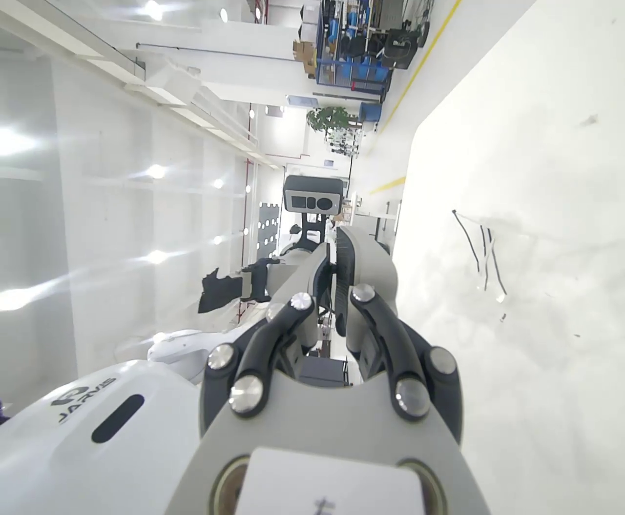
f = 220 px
**I'm trying to tell which is farther from the camera, pixel (155, 152) or pixel (538, 397).**
pixel (155, 152)

**How far from the camera would you say pixel (197, 228) is in centimetres? No need to be exact.**
approx. 577 cm

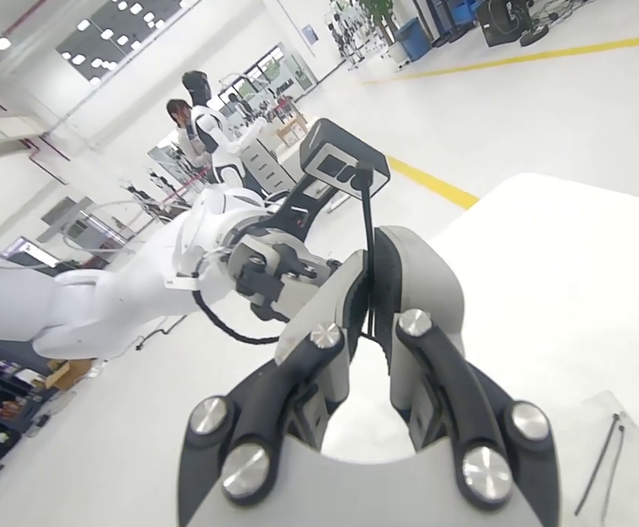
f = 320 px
**I'm trying to tell which is farther from the camera, pixel (593, 31) or pixel (129, 92).**
pixel (129, 92)

**How far from the camera would you say pixel (330, 164) is in centimetres? No need to be exact.**
approx. 23 cm

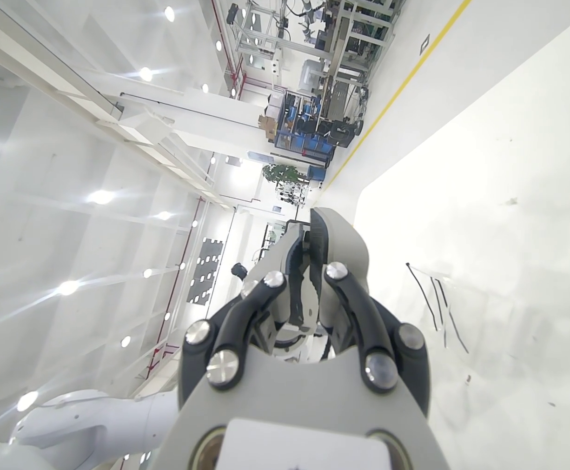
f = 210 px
**I'm trying to tell which is farther from the camera, pixel (471, 266) or pixel (509, 392).**
pixel (471, 266)

**How far from the camera would you say pixel (289, 35) is in centimetres? No need to be exact.**
approx. 355 cm

